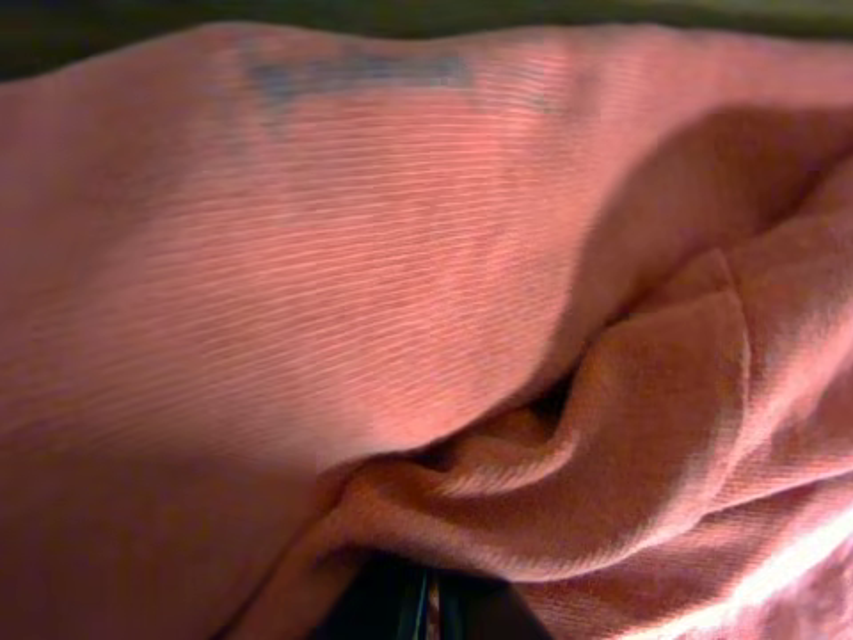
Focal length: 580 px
Q1. Aligning with the red cloth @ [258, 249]. Lateral correction? Vertical correction?
A1. left by 2.0 cm, up by 4.9 cm

